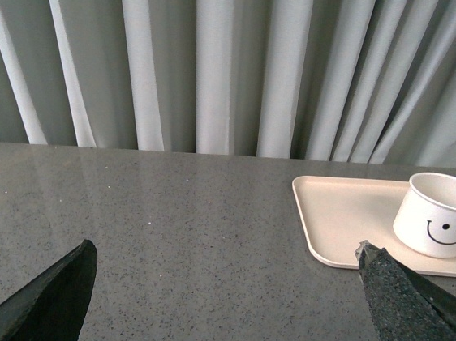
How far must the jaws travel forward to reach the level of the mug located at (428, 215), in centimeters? 24.4 centimeters.
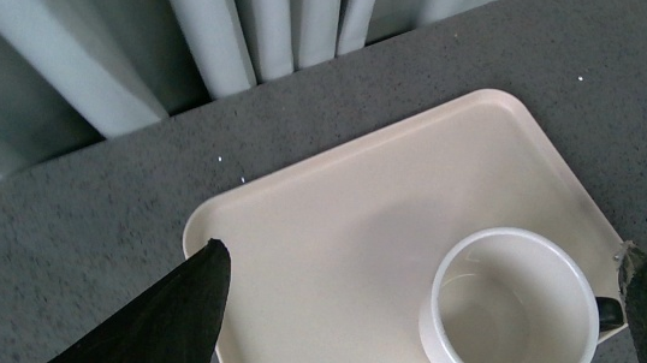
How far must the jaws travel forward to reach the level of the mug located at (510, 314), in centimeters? 16.6 centimeters.
